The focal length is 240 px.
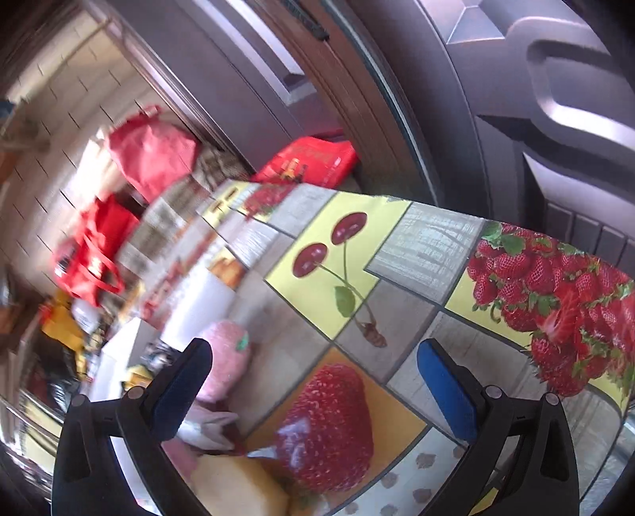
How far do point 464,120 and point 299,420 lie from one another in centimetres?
43.8

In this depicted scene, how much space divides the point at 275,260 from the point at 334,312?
0.364 feet

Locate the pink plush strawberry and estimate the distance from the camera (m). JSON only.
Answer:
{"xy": [222, 361], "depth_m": 0.163}

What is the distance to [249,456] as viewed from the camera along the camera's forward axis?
13.4 cm

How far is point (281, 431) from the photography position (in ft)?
0.448

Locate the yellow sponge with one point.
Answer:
[238,488]

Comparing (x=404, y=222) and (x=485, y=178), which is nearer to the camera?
(x=404, y=222)

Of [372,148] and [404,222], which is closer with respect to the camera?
[404,222]

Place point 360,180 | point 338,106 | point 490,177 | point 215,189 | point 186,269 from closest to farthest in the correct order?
point 338,106 < point 490,177 < point 186,269 < point 360,180 < point 215,189

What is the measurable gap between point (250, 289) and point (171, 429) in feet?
0.660

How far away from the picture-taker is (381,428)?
106 mm

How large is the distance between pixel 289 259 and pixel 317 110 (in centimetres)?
51.5

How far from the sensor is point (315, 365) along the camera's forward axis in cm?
15.6

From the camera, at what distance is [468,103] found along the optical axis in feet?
0.817

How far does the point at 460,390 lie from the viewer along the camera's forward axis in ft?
0.214

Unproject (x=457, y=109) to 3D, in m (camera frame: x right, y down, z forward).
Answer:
(0.223, -0.249, 0.272)

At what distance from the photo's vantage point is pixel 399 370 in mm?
121

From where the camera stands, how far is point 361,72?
22.1cm

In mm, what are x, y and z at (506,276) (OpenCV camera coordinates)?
(109, 4, 108)

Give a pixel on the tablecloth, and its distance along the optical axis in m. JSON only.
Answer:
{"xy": [421, 246], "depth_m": 0.159}
